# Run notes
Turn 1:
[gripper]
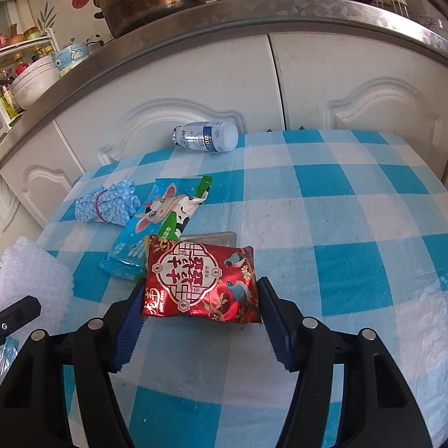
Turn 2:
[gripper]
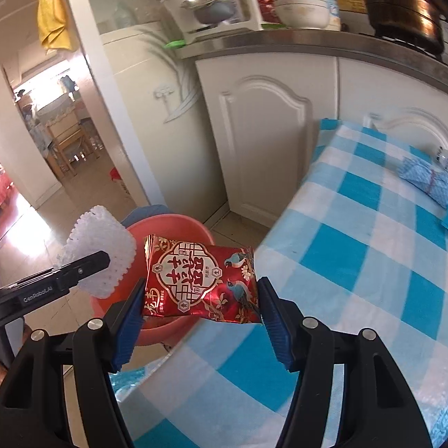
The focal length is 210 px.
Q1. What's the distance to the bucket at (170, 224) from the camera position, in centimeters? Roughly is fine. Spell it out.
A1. Thirty-nine centimetres

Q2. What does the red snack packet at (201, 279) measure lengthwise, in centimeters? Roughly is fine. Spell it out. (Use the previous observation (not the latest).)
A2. Six centimetres

